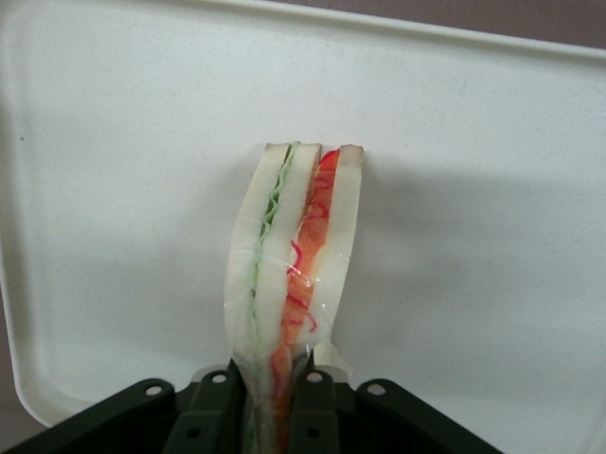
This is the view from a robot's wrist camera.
Operator: Can the camera see the tray right now?
Robot: Yep
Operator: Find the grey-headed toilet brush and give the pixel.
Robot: Grey-headed toilet brush not found
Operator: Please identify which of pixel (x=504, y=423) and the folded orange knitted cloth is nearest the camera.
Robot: No folded orange knitted cloth in view
Operator: Checking: how far is the sandwich seen at (x=294, y=255) from pixel (x=298, y=96)?
Robot: 9 centimetres
